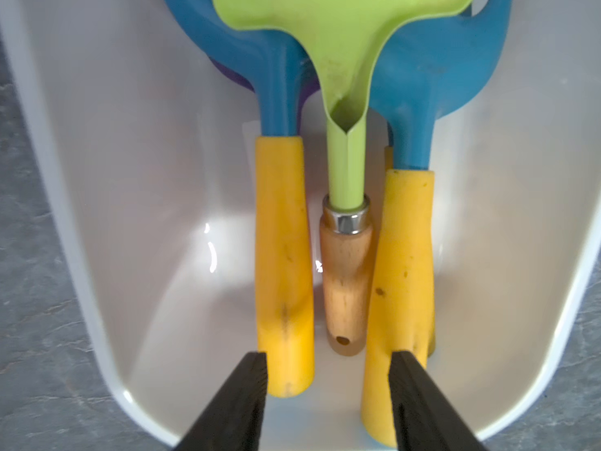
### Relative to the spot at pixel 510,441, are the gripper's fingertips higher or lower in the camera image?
Higher.

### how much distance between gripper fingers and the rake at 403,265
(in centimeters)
Approximately 4.3 centimeters.

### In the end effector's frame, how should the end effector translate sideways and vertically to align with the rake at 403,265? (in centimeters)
2.9 centimeters right, 2.6 centimeters up.

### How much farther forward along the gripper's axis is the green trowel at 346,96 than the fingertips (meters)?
Approximately 0.029 meters.

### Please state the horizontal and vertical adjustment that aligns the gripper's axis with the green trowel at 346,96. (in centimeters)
0.7 centimeters right, 7.9 centimeters up.

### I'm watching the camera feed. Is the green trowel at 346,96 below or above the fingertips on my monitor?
Above.

